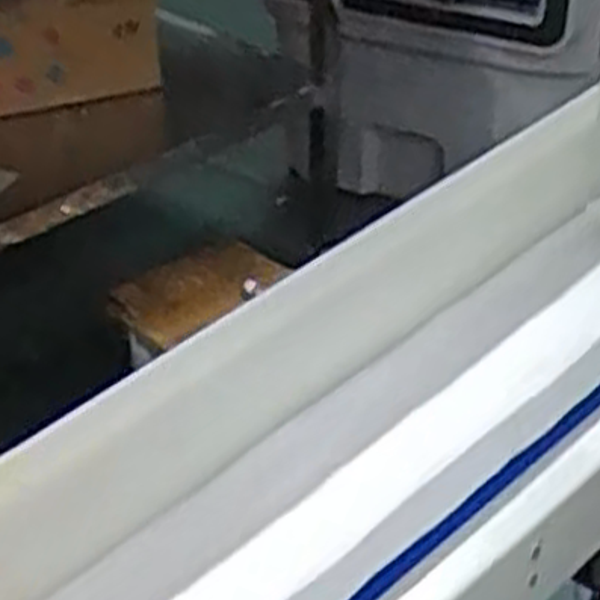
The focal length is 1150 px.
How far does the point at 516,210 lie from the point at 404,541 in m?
0.25

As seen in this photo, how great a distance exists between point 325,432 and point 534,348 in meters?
0.14

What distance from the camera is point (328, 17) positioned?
2.15 metres

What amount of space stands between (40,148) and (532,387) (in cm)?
127.7

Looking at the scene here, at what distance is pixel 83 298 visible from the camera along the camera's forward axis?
1775mm

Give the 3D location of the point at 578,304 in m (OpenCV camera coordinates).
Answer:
(0.164, 0.003, 0.702)

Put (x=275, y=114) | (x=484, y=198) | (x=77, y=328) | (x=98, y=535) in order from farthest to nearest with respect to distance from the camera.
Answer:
(x=275, y=114)
(x=77, y=328)
(x=484, y=198)
(x=98, y=535)

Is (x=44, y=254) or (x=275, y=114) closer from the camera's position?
(x=44, y=254)

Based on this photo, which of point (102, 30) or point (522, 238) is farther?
point (102, 30)

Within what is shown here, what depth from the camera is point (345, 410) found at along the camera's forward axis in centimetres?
61.1

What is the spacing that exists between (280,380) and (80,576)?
0.457 ft

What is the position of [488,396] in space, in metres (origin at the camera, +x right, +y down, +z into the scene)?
(0.102, 0.053, 0.631)

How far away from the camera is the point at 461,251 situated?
2.276 ft

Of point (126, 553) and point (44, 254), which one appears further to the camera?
point (44, 254)

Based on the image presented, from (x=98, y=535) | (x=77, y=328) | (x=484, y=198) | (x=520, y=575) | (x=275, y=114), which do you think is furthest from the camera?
(x=275, y=114)

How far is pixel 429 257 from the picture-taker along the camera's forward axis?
0.66 m

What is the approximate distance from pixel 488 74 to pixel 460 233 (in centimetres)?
155.1

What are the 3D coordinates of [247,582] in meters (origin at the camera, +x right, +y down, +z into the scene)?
(-0.024, 0.132, 0.530)

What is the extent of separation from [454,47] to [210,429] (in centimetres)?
160.7

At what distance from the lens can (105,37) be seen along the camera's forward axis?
1.76 m

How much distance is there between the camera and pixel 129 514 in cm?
52.4

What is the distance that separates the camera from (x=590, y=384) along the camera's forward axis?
64.7 cm

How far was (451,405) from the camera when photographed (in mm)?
625
